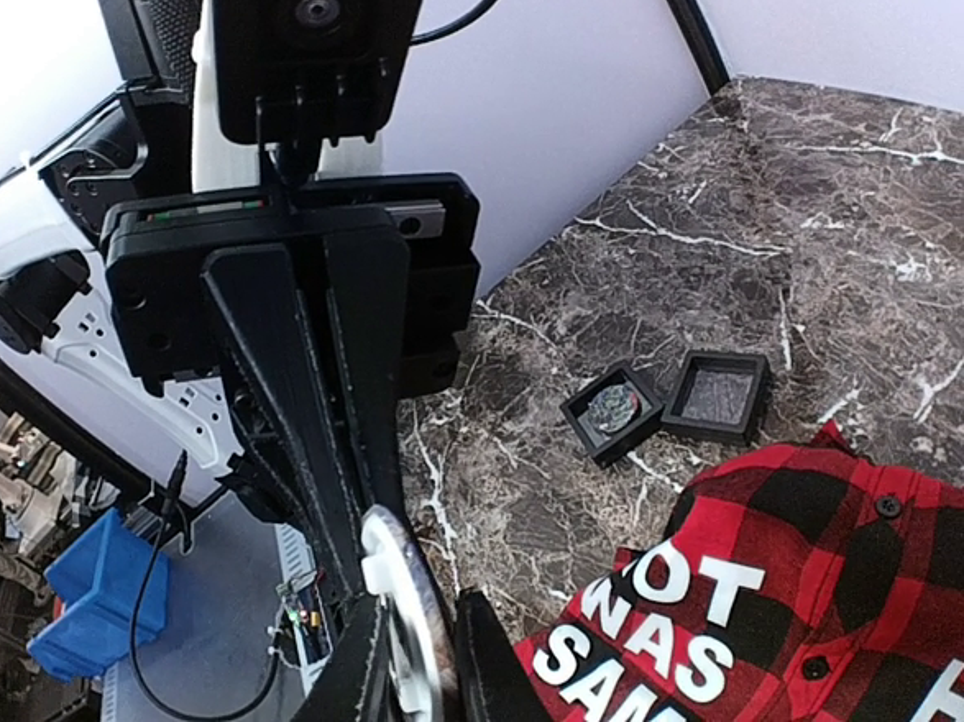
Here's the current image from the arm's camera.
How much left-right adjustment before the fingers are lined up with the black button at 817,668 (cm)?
16.7 cm right
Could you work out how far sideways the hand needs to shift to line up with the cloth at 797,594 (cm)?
15.7 cm right
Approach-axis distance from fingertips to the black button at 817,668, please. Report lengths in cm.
about 2.7 cm
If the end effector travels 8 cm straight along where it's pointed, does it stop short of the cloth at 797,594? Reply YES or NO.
NO
